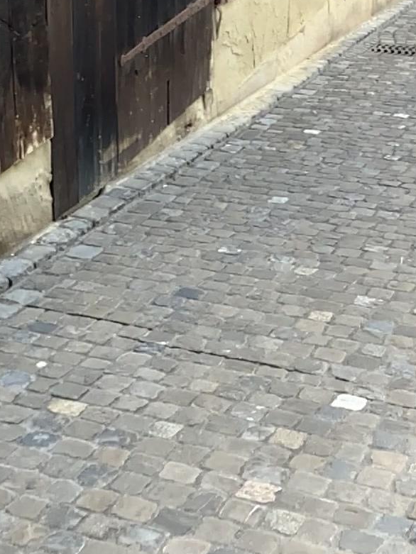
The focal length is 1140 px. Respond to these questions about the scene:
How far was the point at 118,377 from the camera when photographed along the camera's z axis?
3.45 m

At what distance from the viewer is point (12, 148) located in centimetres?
436

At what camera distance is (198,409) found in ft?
10.7

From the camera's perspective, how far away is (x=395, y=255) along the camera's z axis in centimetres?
455

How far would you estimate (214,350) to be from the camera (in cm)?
365

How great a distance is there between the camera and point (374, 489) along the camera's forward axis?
286 cm

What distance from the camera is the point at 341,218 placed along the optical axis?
495 cm

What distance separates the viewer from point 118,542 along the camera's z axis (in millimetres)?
2600

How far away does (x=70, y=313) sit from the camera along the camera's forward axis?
3.91 m
